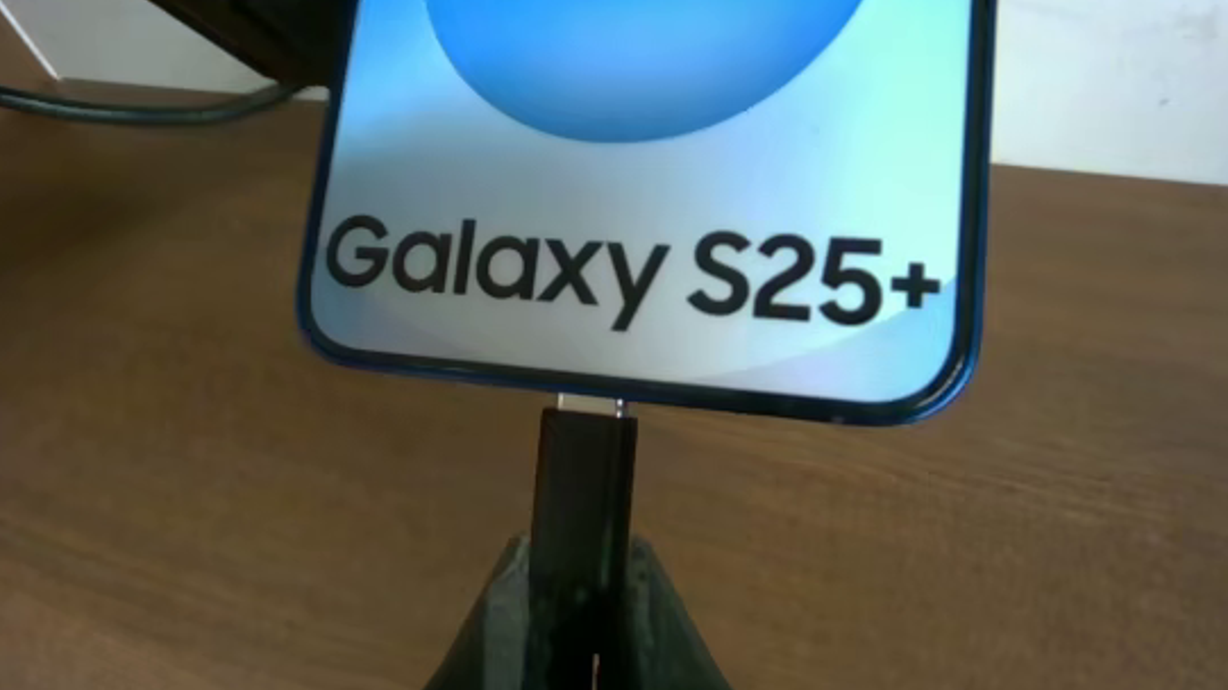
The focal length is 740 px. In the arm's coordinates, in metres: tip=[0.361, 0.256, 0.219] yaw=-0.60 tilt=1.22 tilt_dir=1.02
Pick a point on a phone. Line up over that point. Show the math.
Phone: at (650, 209)
Where the gripper would land: (593, 569)
Gap right in the image ~ 0.012 m
Gap up in the image ~ 0.023 m
Image right, in the arm's axes = (cos(yaw), sin(yaw)) = (cos(-0.60), sin(-0.60)) = (0.825, -0.565)
Image up, in the arm's axes = (-sin(yaw), cos(yaw)) = (0.565, 0.825)
Move = gap right * image right + gap up * image up = 0.012 * (0.825, -0.565) + 0.023 * (0.565, 0.825) = (0.023, 0.012) m
Goal = tip + move = (0.361, 0.256) + (0.023, 0.012) = (0.384, 0.268) m
Length of the move = sqrt(0.023**2 + 0.012**2) = 0.026 m
Lined up already (within 0.02 m)? 0.026 >= 0.02, so no
